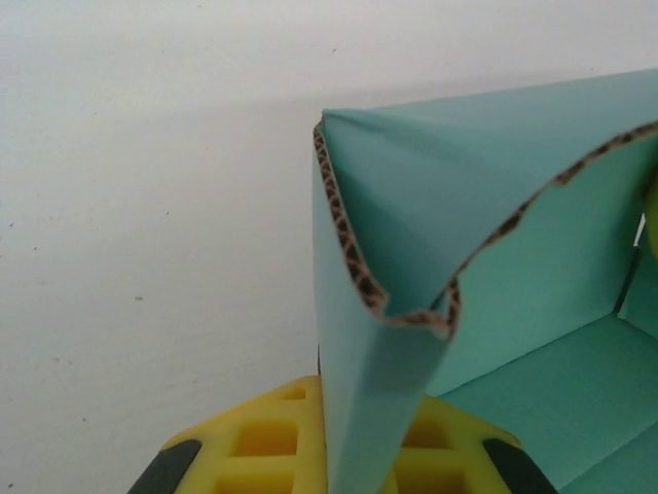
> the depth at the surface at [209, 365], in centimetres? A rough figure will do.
Around 14 centimetres.
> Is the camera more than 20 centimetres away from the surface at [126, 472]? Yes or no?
No.
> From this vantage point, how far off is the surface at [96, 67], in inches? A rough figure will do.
Around 7 inches.
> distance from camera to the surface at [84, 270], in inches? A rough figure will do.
Around 6 inches.
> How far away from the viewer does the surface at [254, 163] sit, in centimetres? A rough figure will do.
Around 17 centimetres.
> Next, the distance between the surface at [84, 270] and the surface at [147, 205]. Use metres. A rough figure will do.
Around 0.03 metres.
